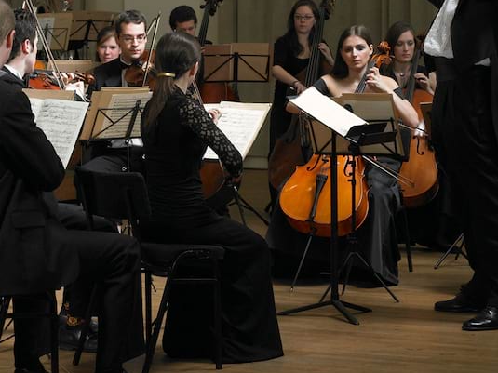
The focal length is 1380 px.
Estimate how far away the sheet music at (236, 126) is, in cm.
494.5
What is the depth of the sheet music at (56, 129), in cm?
437.1
